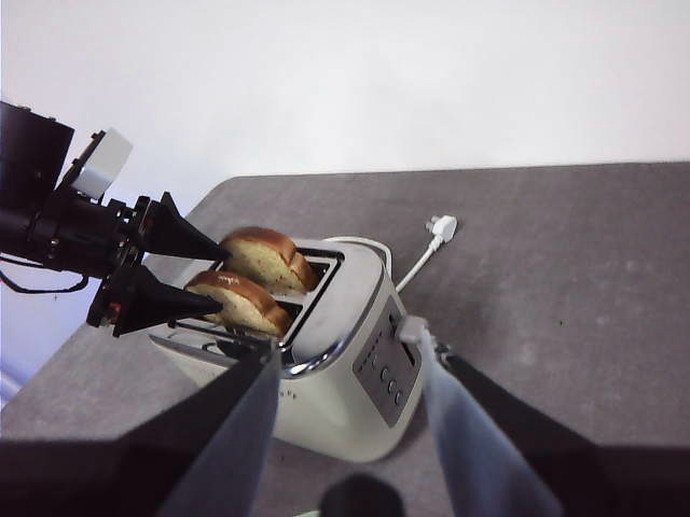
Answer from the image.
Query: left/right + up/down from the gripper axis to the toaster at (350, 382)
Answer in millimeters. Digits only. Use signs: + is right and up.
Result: -2, -177
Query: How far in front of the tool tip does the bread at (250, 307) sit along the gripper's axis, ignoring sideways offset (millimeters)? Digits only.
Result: 274
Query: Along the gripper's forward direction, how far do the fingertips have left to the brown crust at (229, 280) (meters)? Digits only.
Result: 0.290
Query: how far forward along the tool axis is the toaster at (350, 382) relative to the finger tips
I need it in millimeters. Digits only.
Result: 231
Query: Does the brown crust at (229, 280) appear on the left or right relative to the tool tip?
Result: left
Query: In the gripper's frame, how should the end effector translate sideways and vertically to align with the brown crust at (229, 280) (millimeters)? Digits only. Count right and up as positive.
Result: -113, -108
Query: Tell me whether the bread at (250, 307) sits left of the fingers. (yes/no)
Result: Yes.
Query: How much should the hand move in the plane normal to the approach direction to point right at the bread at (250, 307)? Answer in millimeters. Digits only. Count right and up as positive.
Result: -91, -127
